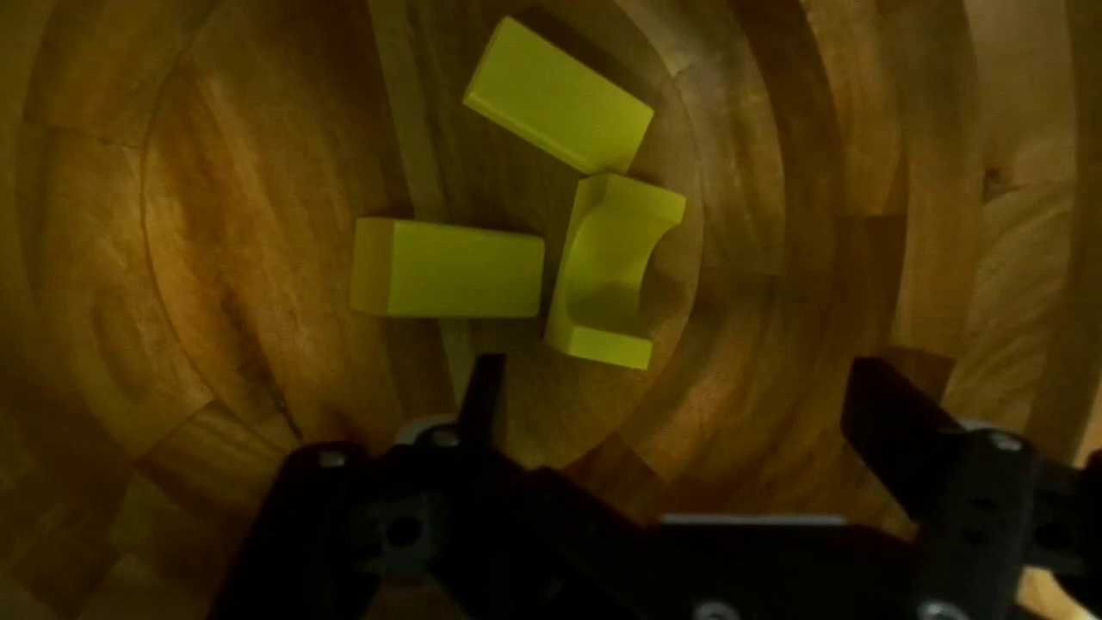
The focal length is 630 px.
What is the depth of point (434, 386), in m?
0.22
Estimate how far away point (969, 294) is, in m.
0.18
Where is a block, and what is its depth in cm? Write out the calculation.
Position in the image: (560, 99)
Opposite edges: (481, 57), (637, 148)
Size in pixels = √((637 - 481)² + (148 - 57)²) = 181 px
Physical size ≈ 6.0 cm
Distance = focal length · physical size / size in pixels = 630 · 6.0 / 181 = 20.9 cm
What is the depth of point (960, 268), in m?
0.18
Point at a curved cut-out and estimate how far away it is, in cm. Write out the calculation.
Position in the image: (594, 268)
Opposite edges: (593, 360), (635, 180)
Size in pixels = √((635 - 593)² + (360 - 180)²) = 185 px
Physical size ≈ 6.0 cm
Distance = focal length · physical size / size in pixels = 630 · 6.0 / 185 = 20.4 cm
